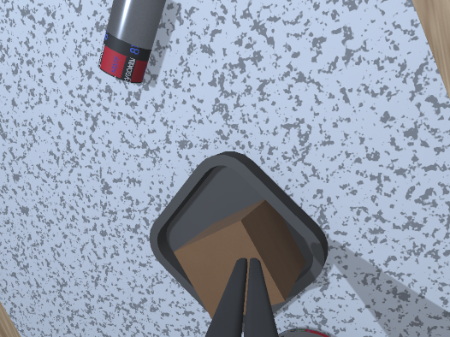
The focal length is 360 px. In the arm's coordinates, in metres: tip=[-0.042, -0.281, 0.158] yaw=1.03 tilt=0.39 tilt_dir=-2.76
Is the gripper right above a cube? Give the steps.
Cube: at (236, 243)
Going straight down, the gripper lands at: (286, 219)
Error right in the image ≈ -0.015 m
Error up in the image ≈ -0.002 m
Image right, in the arm's axes = (cos(yaw), sin(yaw)) = (cos(1.03), sin(1.03)) = (0.515, 0.857)
Image up, in the arm's axes = (-sin(yaw), cos(yaw)) = (-0.857, 0.515)
Move = error right × image right + error up × image up = -0.015 × (0.515, 0.857) + (-0.002) × (-0.857, 0.515) = (-0.006, -0.014) m
Goal = tip + move = (-0.042, -0.281) + (-0.006, -0.014) = (-0.048, -0.295) m
Distance to move = √((-0.006)² + (-0.014)²) = 0.015 m
Lined up (within 0.02 m)? 0.015 < 0.02, so yes
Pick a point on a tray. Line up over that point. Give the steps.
Tray: at (224, 200)
Going straight down, the gripper lands at: (286, 219)
Error right in the image ≈ -0.044 m
Error up in the image ≈ 0.004 m
Image right, in the arm's axes = (cos(yaw), sin(yaw)) = (cos(1.03), sin(1.03)) = (0.515, 0.857)
Image up, in the arm's axes = (-sin(yaw), cos(yaw)) = (-0.857, 0.515)
Move = error right × image right + error up × image up = -0.044 × (0.515, 0.857) + 0.004 × (-0.857, 0.515) = (-0.026, -0.036) m
Goal = tip + move = (-0.042, -0.281) + (-0.026, -0.036) = (-0.068, -0.317) m
Distance to move = √((-0.026)² + (-0.036)²) = 0.044 m
Lined up before moving (within 0.02 m)? 0.044 ≥ 0.02, so no
